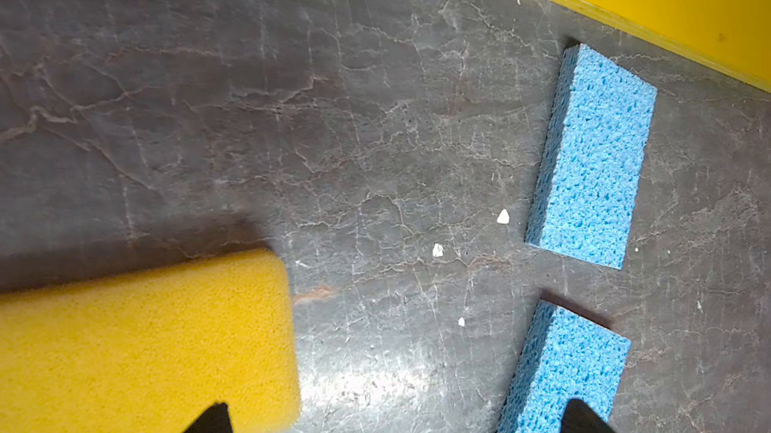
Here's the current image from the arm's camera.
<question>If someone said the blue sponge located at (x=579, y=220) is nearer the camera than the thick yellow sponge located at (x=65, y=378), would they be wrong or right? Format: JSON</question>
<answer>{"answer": "wrong"}</answer>
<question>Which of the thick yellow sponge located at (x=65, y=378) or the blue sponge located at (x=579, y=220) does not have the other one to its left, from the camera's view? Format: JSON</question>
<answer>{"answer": "the thick yellow sponge"}</answer>
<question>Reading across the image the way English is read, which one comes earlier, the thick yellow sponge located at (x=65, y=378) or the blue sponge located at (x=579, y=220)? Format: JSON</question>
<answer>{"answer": "the thick yellow sponge"}</answer>
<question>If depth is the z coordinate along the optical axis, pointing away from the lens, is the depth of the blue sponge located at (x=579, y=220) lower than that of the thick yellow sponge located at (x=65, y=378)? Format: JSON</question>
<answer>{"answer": "no"}</answer>
